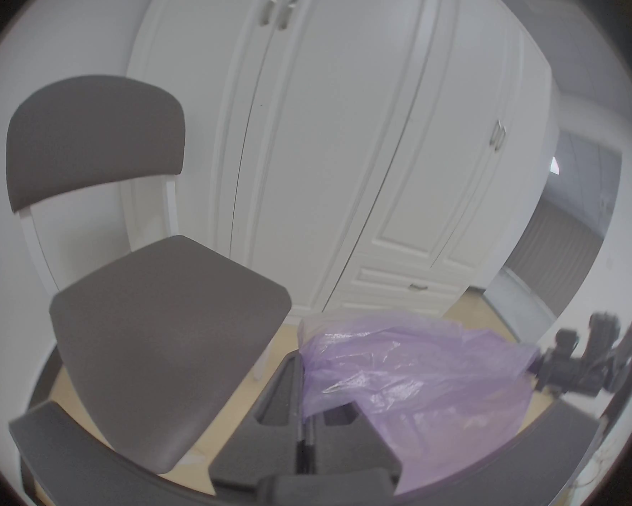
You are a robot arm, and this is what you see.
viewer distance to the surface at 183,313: 9.7 in
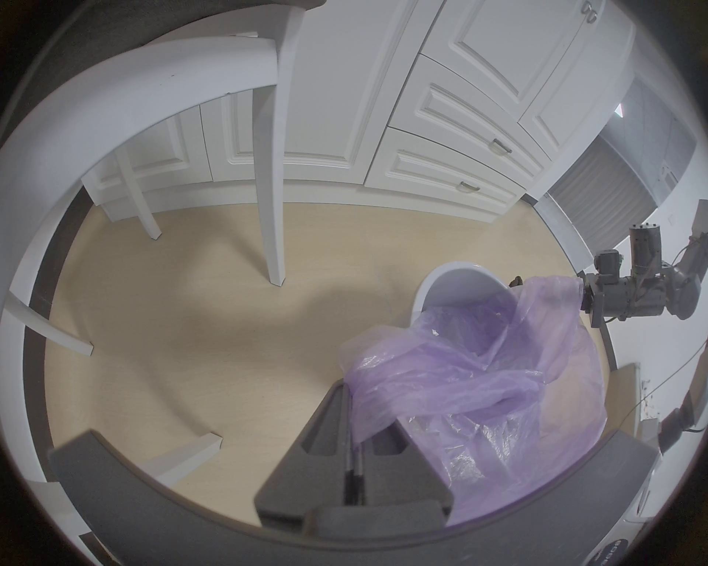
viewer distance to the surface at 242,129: 11.5 in
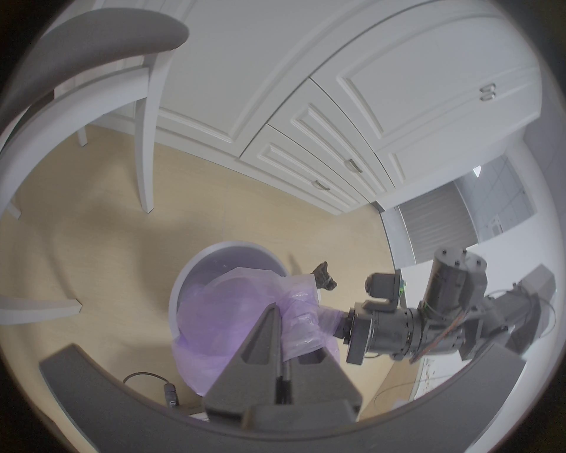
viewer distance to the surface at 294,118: 15.8 in
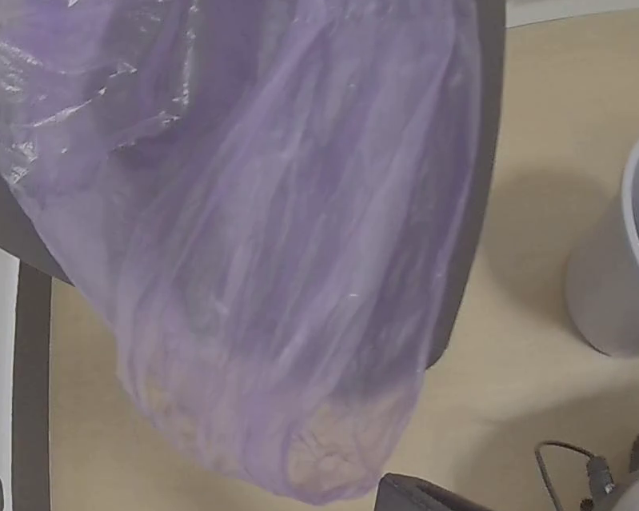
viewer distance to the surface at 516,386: 21.5 in
